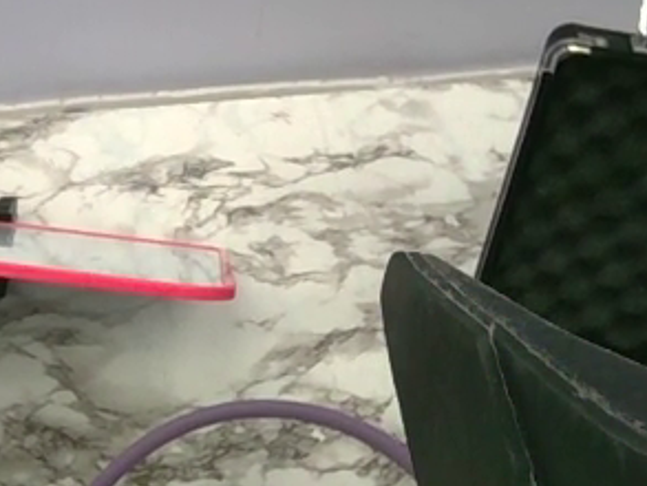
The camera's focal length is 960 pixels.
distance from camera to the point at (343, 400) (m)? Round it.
0.64 meters
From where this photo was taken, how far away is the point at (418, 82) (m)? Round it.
0.83 meters
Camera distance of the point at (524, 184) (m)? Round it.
0.57 meters
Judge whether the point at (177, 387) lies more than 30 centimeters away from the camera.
yep
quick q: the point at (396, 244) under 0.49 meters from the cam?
nope
